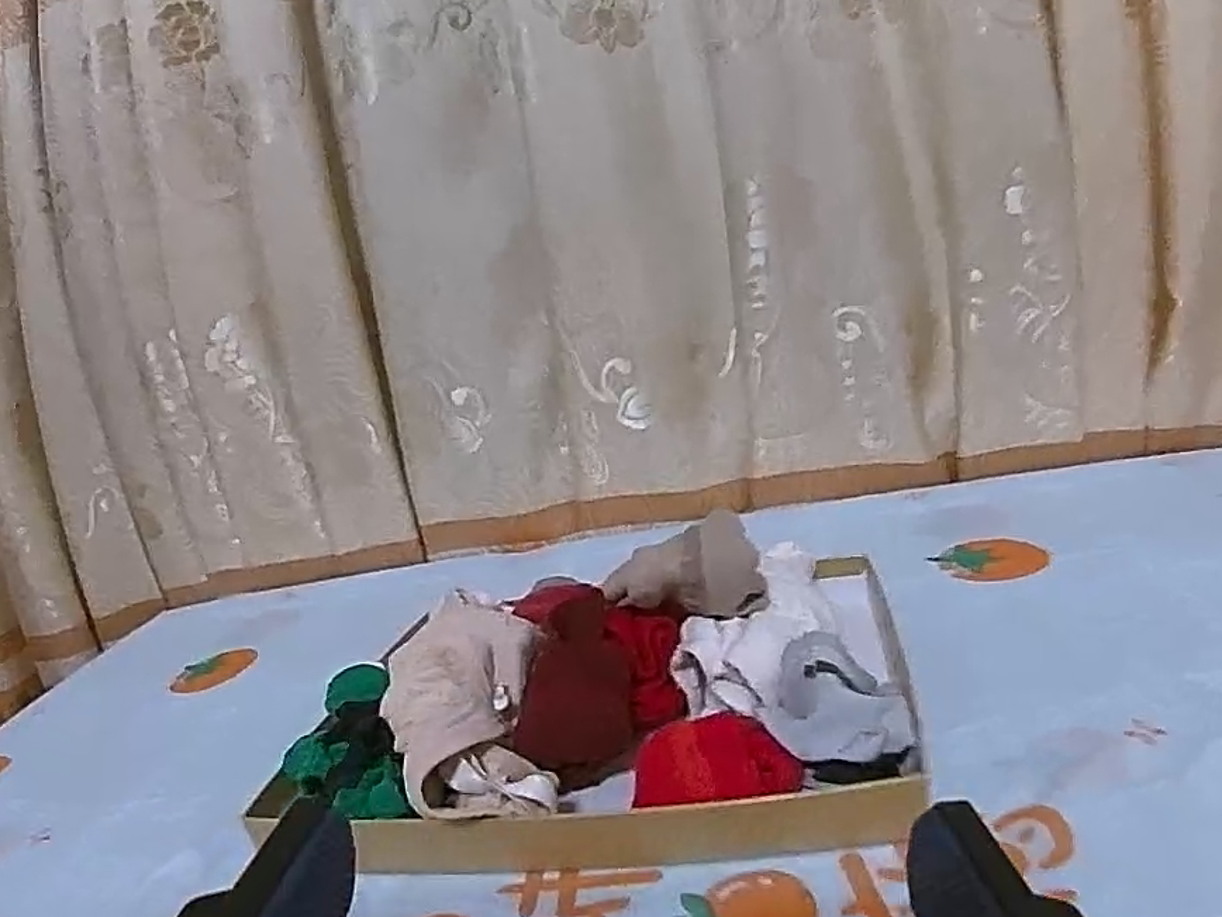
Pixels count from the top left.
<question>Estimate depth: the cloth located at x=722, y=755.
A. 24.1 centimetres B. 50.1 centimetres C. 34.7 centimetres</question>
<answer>C.</answer>
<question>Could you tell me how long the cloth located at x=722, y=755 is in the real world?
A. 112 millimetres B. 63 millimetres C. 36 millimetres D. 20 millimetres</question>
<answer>B.</answer>
